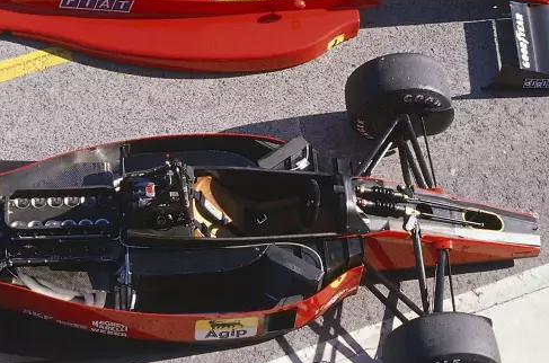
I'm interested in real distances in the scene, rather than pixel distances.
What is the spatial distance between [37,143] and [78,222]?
1.45m

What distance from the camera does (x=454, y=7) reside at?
9042mm

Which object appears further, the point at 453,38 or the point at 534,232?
the point at 453,38

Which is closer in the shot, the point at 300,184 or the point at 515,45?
the point at 300,184

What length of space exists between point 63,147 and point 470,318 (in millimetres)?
3106

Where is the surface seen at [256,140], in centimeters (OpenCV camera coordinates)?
(-12, -27, 739)

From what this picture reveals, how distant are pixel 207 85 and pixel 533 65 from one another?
240 cm

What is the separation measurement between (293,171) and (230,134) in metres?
0.70

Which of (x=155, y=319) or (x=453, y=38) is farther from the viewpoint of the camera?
(x=453, y=38)

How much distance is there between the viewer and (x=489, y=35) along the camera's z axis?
8.90 m

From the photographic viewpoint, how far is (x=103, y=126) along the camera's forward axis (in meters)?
8.00

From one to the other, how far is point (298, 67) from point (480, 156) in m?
1.50

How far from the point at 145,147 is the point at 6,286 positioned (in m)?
1.42

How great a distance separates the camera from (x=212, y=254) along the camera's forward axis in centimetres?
669

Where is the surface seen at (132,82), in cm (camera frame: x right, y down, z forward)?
(-105, -73, 823)

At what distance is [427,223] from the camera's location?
7.06 meters

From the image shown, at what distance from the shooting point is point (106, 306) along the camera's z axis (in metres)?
6.59

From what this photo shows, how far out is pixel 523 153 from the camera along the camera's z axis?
8265 millimetres

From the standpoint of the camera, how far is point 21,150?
7.80 metres

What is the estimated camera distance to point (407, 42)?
8.76 m

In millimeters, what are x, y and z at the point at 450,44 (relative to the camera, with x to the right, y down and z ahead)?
(1354, -1060, 8803)
